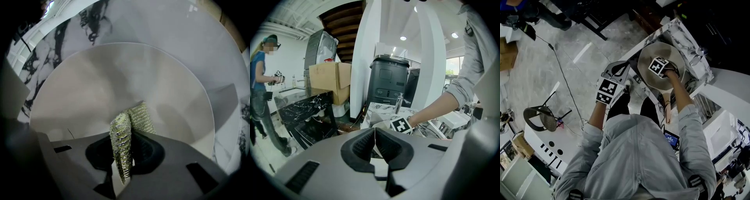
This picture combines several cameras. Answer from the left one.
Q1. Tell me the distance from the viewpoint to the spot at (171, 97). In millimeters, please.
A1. 102

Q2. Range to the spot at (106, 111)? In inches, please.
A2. 5.1

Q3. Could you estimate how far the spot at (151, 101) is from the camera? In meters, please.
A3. 0.111

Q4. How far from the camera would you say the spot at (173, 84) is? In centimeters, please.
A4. 9.8

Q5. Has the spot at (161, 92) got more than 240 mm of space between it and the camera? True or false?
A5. False.

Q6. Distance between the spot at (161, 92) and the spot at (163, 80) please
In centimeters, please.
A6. 2.5

